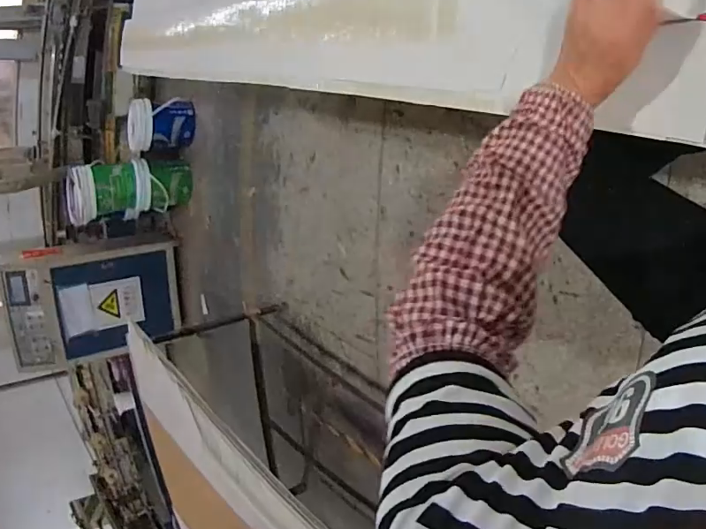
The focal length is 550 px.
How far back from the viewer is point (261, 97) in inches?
102.02

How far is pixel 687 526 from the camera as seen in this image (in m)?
0.164

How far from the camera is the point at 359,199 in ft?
6.782

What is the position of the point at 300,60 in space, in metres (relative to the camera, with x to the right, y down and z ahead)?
(-0.110, -0.346, 0.916)

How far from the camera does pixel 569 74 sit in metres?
0.414

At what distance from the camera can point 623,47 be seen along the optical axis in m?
0.379

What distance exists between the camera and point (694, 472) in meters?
0.177

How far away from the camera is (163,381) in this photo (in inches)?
71.83

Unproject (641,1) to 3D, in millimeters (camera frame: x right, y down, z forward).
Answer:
(218, -213, 353)

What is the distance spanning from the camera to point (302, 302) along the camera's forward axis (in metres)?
2.569

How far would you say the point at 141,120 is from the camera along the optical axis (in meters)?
3.323
